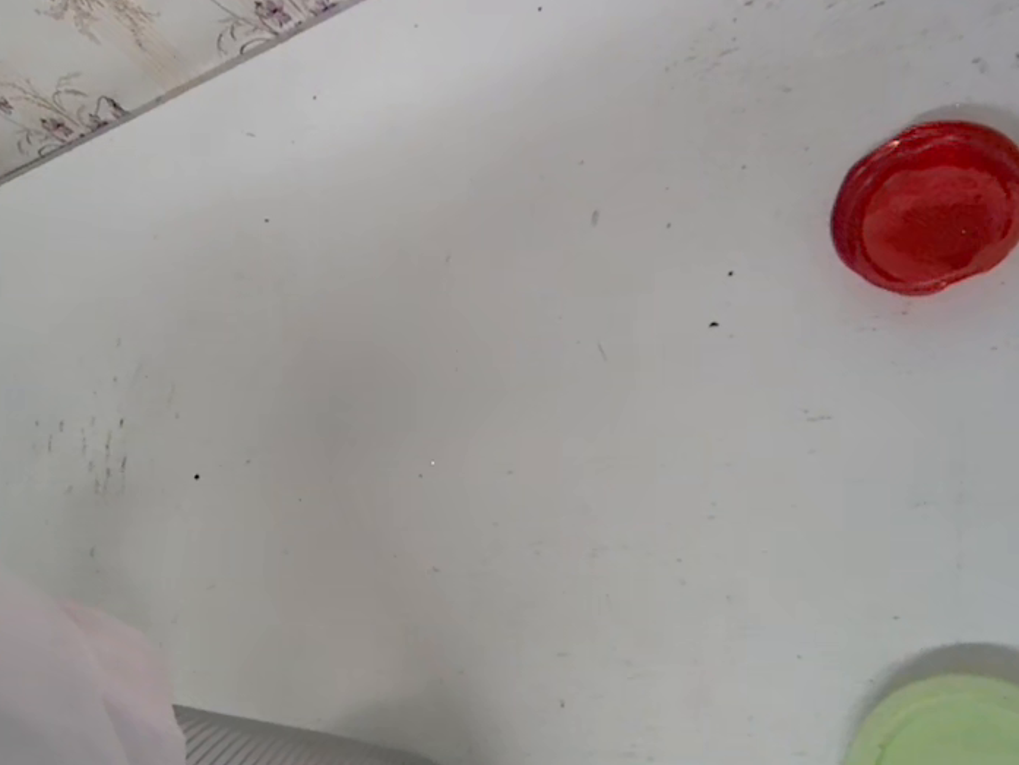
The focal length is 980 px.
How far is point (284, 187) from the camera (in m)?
0.602
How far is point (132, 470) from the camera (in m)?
0.609
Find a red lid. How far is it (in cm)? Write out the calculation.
Pixel: (936, 192)
Edge pixels: (896, 135), (967, 276)
Span in the image = sqrt((967 - 896)**2 + (276 - 135)**2) = 158 px
Physical span ~ 5.8 cm
Distance = focal length * physical span / span in the image = 980 * 5.8 / 158 = 36.0 cm
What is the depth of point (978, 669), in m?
0.320
